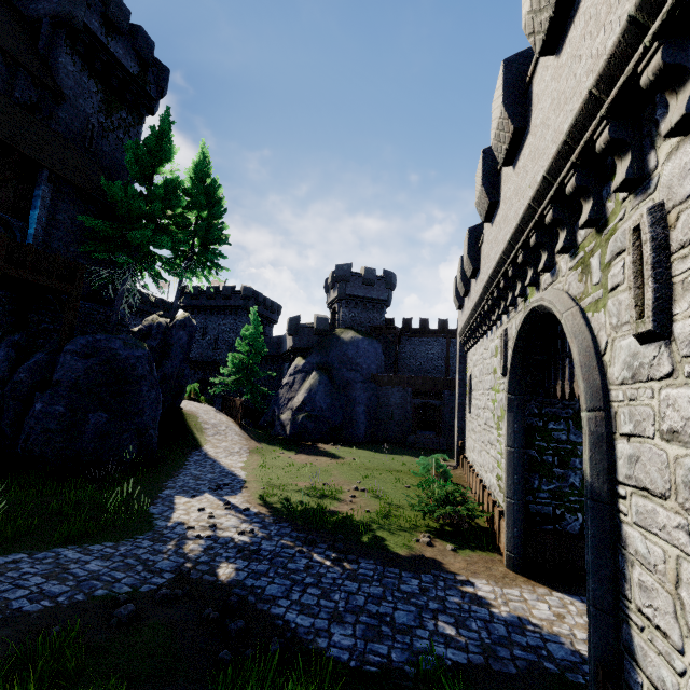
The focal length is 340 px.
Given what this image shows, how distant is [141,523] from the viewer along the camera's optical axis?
10.4 metres

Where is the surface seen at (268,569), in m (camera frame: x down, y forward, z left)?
(5.40, 8.29, 1.83)

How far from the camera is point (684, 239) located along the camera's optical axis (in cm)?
347

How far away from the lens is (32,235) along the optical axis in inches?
628

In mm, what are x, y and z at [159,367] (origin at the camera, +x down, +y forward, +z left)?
(1396, 21797, 11750)

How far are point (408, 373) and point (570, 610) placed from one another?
99.3 ft

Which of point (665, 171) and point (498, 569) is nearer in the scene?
point (665, 171)

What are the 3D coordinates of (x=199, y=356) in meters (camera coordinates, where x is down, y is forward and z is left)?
(1.58, 48.25, 20.28)

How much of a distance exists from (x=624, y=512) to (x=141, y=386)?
58.8ft

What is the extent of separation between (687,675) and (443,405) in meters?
26.9

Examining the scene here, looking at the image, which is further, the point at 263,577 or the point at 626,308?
the point at 263,577

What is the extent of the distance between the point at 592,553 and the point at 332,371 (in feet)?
90.0

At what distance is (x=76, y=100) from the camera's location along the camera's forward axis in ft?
69.1

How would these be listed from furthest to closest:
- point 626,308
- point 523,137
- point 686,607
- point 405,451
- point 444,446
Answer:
point 444,446
point 405,451
point 523,137
point 626,308
point 686,607

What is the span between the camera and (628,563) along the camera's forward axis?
4203mm

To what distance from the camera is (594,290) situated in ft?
17.4

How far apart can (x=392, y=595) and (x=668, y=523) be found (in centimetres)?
591

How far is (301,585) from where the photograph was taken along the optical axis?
303 inches

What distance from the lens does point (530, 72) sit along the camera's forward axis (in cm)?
717

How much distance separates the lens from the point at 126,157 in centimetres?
1775

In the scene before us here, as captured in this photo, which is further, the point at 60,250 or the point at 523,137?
the point at 60,250

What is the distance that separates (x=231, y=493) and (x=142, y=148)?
17.6 meters

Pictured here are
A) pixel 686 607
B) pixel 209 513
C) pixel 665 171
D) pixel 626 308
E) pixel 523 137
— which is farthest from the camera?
pixel 209 513
